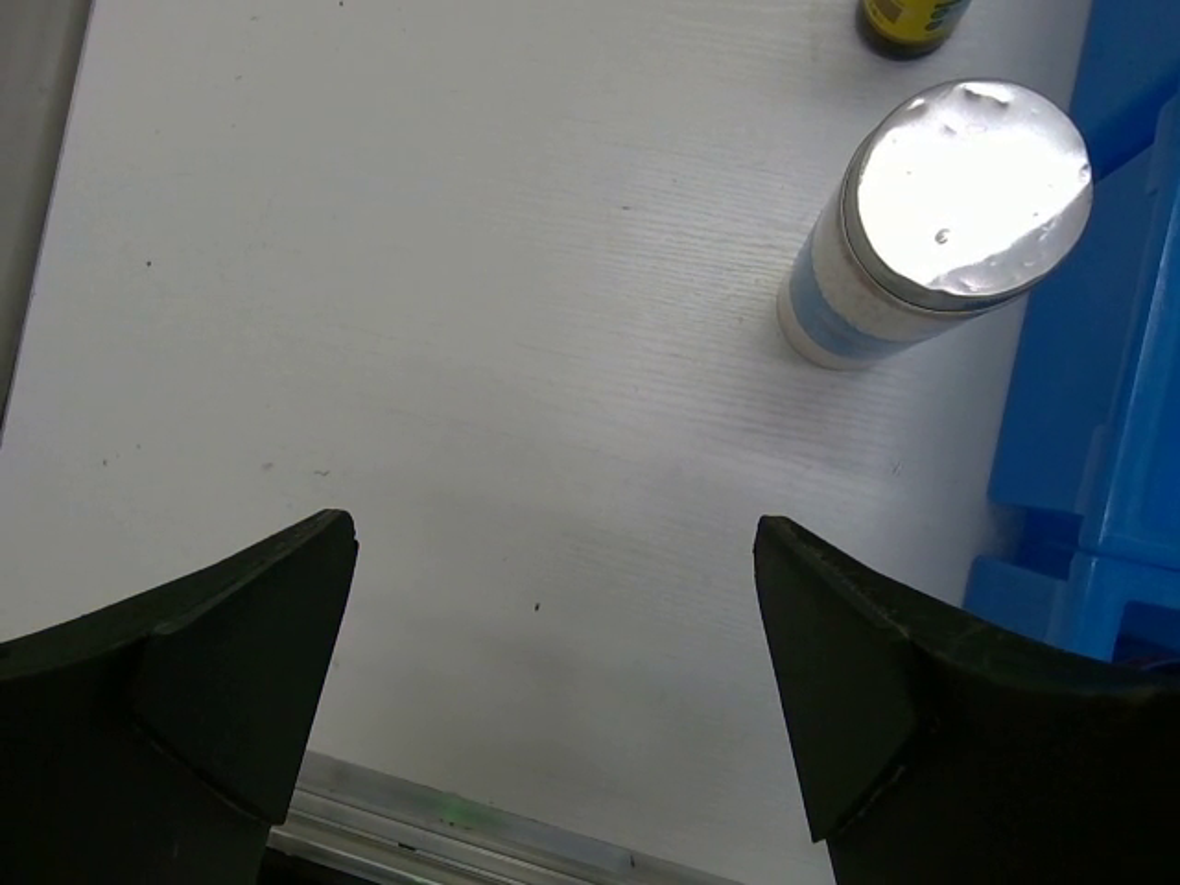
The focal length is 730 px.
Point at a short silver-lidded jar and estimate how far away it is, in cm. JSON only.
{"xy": [961, 201], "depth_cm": 17.9}
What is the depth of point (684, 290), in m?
0.336
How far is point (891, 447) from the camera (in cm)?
32.3
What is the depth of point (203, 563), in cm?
37.0
